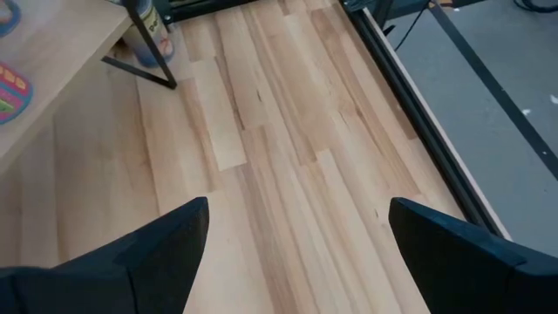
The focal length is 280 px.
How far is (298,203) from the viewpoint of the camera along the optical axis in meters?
0.386

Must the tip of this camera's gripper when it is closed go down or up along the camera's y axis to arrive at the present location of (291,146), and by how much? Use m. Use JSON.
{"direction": "up", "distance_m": 0.038}

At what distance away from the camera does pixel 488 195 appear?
1.255 m

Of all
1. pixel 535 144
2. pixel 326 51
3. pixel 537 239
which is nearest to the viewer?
pixel 326 51

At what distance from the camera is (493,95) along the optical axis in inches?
56.84

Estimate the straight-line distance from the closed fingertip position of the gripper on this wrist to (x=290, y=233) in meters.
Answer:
0.273

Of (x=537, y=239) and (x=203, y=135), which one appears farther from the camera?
(x=537, y=239)

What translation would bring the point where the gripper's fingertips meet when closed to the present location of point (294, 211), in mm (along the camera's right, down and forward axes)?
(13, 52, 273)

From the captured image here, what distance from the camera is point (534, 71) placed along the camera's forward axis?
4.924 ft

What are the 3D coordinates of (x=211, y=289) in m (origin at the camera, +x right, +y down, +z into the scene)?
(-0.080, 0.160, 0.346)

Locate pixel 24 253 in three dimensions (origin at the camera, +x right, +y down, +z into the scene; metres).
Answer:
(-0.329, 0.123, 0.365)

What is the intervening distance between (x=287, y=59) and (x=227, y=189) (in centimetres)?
24.3

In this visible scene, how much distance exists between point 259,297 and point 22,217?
1.122 ft

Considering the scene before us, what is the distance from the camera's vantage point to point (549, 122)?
1384 mm

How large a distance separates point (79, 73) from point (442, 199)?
469 millimetres

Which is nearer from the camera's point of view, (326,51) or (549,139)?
(326,51)

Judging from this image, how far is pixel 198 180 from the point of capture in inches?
15.74

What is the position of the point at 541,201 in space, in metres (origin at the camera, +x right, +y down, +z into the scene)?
(1.178, 0.190, 1.242)

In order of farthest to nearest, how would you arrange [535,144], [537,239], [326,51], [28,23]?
1. [535,144]
2. [537,239]
3. [326,51]
4. [28,23]

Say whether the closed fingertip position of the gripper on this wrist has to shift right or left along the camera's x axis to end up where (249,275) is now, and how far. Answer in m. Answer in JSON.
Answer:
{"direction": "left", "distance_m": 0.044}

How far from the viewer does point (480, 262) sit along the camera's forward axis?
0.066 metres

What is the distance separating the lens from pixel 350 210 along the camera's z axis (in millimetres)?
381

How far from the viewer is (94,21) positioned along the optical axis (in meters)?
0.317

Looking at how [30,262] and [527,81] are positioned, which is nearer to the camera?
[30,262]

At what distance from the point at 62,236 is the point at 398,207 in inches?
17.11

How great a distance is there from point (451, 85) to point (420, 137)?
4.304 ft

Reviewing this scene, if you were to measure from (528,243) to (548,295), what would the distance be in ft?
5.096
